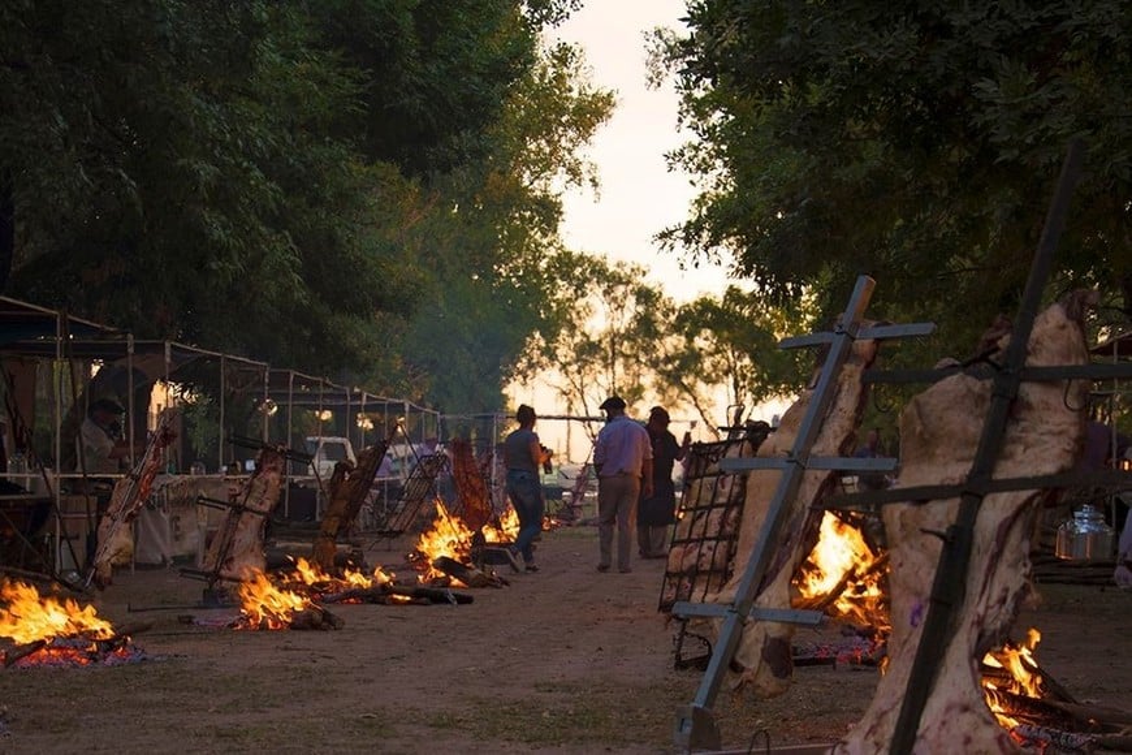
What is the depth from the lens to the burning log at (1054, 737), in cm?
839.8
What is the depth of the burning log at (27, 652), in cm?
1271.9
